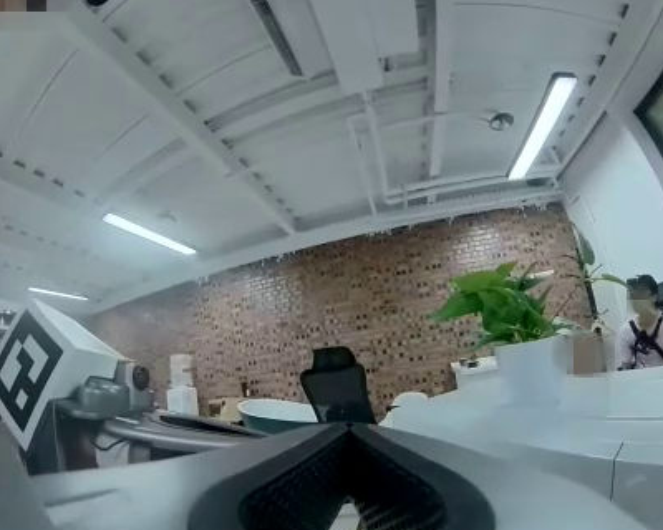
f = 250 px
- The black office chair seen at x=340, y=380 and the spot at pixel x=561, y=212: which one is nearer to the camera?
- the black office chair seen at x=340, y=380
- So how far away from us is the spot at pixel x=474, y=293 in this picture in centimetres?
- 31 centimeters
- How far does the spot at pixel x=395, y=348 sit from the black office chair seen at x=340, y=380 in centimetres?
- 109 centimeters
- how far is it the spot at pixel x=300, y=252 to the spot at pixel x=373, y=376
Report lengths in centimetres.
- 180 centimeters
